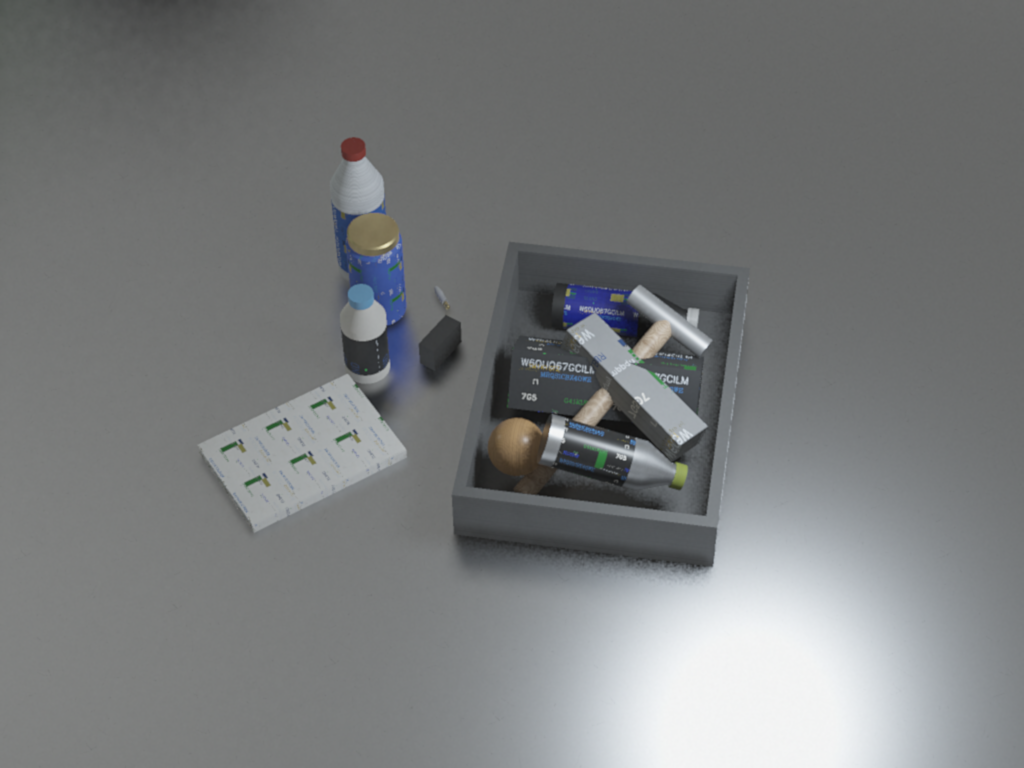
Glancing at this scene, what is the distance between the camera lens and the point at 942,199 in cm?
282.9

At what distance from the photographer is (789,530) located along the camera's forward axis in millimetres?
2485

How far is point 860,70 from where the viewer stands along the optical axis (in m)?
2.993

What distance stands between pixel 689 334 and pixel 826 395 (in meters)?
0.196

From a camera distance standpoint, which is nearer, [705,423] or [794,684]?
[794,684]

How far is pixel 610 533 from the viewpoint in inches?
95.93

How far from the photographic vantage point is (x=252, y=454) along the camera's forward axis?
2.547m

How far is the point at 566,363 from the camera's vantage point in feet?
8.302

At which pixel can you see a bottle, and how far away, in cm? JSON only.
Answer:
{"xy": [364, 336], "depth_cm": 256.9}

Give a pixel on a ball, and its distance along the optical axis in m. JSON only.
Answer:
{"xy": [515, 446], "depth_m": 2.454}

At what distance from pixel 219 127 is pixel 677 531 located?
934mm

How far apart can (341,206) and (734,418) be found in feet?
1.786

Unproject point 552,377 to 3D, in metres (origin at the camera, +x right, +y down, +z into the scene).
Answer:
(0.048, -0.008, 2.537)

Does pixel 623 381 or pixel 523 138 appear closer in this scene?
pixel 623 381

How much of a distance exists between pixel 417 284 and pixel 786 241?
47.9cm

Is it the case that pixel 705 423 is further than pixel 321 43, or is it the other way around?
pixel 321 43

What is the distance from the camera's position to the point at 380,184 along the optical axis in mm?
2644

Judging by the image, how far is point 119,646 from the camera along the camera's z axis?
94.19 inches

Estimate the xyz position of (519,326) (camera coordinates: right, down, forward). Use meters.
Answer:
(0.009, -0.072, 2.689)
